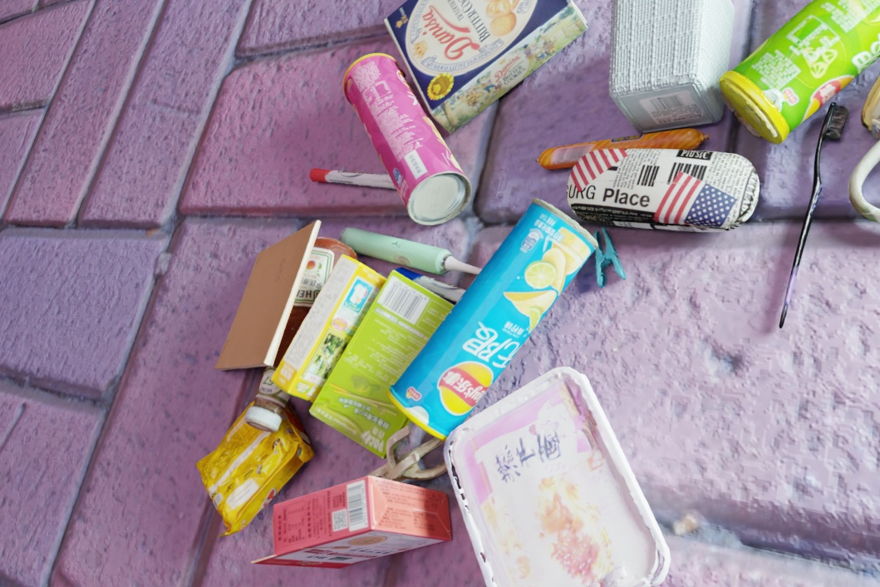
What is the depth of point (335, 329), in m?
0.727
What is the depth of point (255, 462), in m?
0.758
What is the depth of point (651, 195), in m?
0.615
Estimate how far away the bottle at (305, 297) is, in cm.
77.7
